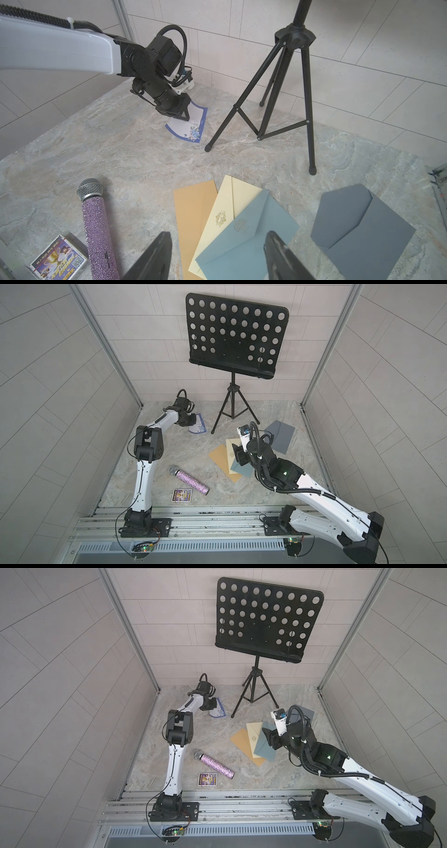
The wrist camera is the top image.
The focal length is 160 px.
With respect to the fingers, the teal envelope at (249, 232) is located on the right.
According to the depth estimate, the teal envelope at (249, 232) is 0.35 metres from the camera.
